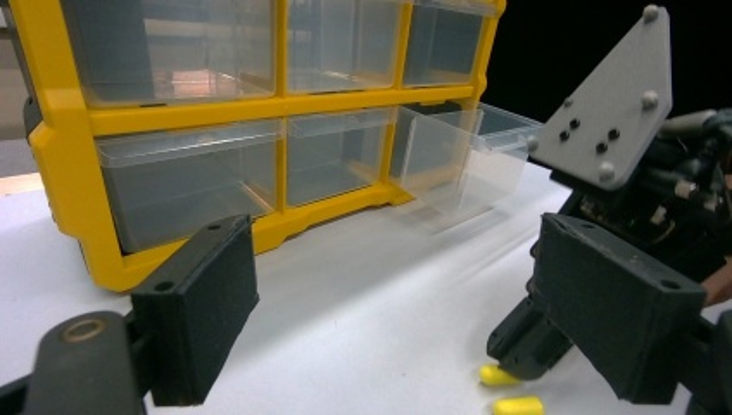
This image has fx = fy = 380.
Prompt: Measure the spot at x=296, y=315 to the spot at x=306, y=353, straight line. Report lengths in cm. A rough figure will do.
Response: Roughly 3 cm.

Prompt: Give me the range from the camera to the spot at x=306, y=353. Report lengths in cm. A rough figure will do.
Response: Roughly 22 cm.

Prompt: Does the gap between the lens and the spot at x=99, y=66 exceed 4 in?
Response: Yes.

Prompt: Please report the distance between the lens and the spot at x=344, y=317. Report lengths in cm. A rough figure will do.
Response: Roughly 25 cm.

